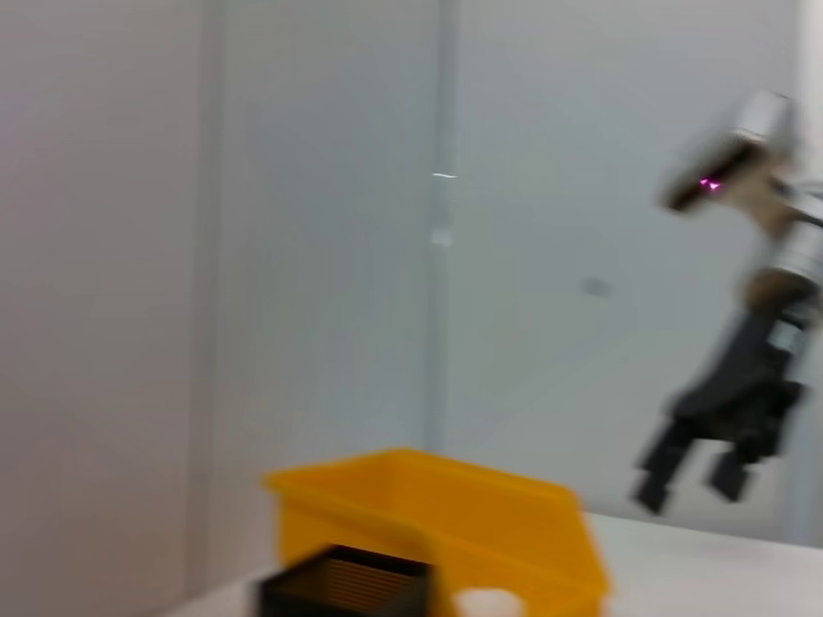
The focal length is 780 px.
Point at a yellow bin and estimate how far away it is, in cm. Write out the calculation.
Position in the image: (493, 527)
Edge pixels: (282, 498), (605, 577)
Apparent span = √((605 − 282)² + (577 − 498)²) = 333 px
Real span ≈ 23.1 cm
Distance from the camera = focal length × real span ÷ apparent span = 780 × 23.1 ÷ 333 = 54.1 cm
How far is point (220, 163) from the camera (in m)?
0.68
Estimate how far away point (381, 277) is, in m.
0.90
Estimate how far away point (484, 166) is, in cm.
99.1
